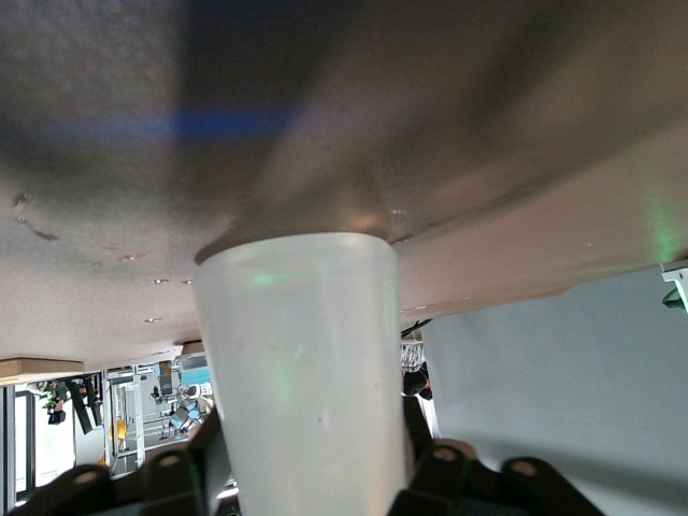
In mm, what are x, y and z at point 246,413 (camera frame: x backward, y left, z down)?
(-119, 29, 44)

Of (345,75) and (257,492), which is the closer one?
(345,75)

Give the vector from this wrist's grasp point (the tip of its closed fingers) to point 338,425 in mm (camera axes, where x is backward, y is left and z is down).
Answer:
(48, -8, -14)

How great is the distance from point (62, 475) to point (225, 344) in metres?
0.049

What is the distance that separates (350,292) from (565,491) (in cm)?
7.0

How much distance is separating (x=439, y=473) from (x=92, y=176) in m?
0.100

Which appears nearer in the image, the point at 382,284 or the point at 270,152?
the point at 270,152

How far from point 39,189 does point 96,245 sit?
0.035m

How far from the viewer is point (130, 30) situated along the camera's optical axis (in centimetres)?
4.2

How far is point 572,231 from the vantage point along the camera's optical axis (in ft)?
0.604

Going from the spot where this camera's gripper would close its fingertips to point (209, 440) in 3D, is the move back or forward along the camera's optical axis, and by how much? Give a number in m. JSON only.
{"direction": "back", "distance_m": 0.038}

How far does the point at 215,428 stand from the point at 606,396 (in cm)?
152.4

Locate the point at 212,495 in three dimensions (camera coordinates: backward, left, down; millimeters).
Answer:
(-125, 41, 71)

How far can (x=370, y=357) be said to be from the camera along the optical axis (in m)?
0.121

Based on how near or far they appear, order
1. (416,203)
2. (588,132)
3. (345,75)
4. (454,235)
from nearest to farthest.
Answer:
(345,75), (588,132), (416,203), (454,235)

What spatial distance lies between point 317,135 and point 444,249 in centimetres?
12.4

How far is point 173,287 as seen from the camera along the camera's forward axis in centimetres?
17.0

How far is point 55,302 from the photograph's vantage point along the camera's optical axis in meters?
0.164

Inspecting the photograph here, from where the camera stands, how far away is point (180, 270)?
0.466 ft

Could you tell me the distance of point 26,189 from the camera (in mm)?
69

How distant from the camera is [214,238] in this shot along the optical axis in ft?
0.358

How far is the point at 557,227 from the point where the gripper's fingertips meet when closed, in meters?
0.121

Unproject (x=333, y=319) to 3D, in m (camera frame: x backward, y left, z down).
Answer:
(-0.116, 0.004, 0.017)

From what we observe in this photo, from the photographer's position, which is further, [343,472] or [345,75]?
[343,472]

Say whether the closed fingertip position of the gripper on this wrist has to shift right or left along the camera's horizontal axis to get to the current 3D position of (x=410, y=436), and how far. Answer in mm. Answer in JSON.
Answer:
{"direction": "right", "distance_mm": 30}

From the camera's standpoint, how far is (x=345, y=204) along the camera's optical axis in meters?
0.100

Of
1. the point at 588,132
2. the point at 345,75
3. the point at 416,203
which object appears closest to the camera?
the point at 345,75
